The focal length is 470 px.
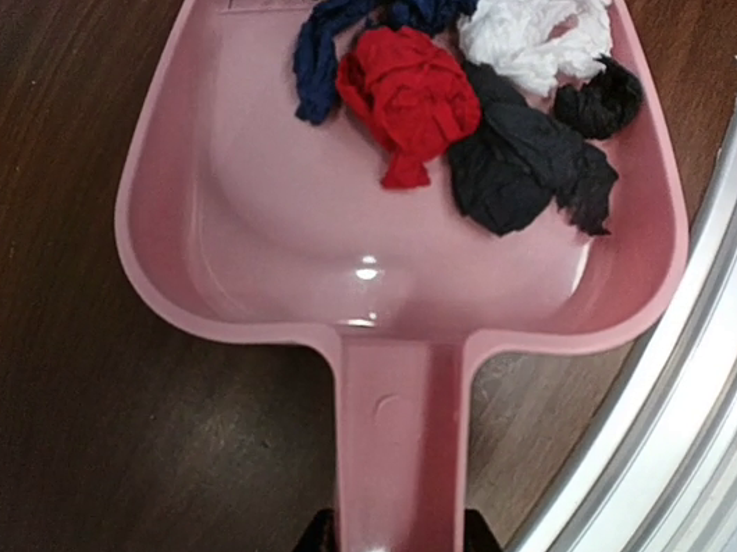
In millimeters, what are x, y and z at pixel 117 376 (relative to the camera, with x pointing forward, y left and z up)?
(144, 87, -34)

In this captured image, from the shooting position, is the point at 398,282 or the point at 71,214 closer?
the point at 398,282

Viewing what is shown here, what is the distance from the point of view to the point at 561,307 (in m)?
0.121

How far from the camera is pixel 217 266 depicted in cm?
12.7

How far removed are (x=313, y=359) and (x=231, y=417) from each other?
0.034 meters

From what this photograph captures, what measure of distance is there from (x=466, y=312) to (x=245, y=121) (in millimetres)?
85

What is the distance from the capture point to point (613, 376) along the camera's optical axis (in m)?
0.135

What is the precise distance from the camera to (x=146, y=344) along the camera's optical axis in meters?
0.144

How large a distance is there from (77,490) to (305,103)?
16.4 cm

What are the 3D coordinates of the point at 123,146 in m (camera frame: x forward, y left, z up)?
(0.144, 0.086, 0.045)

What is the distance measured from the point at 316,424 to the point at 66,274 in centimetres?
10.4

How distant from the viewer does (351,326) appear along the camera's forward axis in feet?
0.407

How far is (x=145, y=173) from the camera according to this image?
0.348 feet

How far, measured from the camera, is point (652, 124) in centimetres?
10.4

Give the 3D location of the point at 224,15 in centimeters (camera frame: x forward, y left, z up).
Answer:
(13.5, 4.9, 8.7)

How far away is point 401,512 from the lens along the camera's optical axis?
8.0 centimetres

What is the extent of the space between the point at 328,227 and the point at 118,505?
5.14 inches

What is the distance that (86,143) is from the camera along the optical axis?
0.145 meters

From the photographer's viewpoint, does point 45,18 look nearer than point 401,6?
No

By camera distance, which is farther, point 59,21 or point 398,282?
point 59,21

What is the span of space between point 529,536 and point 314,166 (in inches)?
5.46
